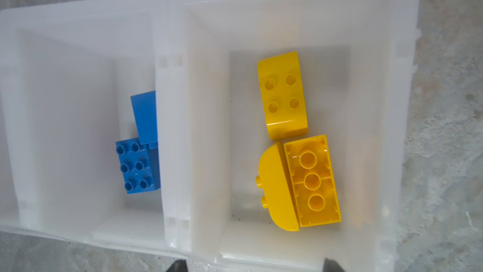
Checking: how far is the blue brick located at (x=138, y=158) from the yellow lego located at (x=280, y=77)?
14.4 cm
How far into the scene is the yellow lego located at (x=280, y=77), counting from the camera?
16.3 cm
Do you know how wide the yellow lego located at (x=280, y=77) is?
3.2 cm
Depth to the blue brick located at (x=138, y=158), please.
19.7 cm
